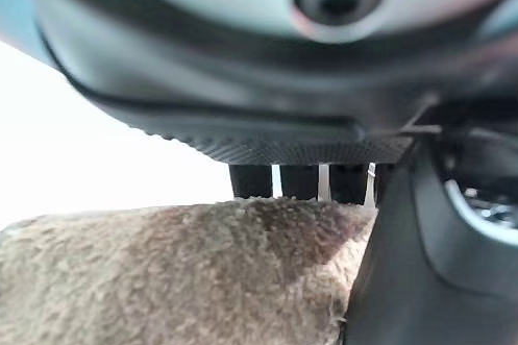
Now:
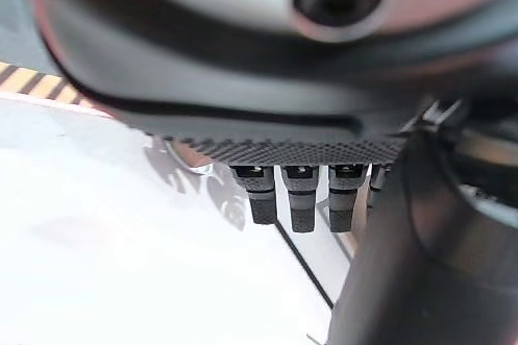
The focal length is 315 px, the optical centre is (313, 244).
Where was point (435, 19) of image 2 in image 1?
on the gripper
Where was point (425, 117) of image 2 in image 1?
on the gripper
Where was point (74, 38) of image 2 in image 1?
on the gripper
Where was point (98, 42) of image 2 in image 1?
on the gripper
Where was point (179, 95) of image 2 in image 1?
on the gripper
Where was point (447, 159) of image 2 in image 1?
on the gripper
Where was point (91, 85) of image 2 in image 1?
on the gripper
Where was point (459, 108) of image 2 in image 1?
on the gripper
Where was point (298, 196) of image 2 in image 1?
on the gripper
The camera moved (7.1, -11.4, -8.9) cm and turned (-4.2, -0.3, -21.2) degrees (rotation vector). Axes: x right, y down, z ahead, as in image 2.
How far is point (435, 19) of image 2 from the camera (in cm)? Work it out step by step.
Same point in image 1: it moves with the camera, so can't triangulate
Depth by eye ≈ 4.1 cm
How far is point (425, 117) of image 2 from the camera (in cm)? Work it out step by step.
Same point in image 1: it moves with the camera, so can't triangulate
Depth by eye ≈ 5.4 cm
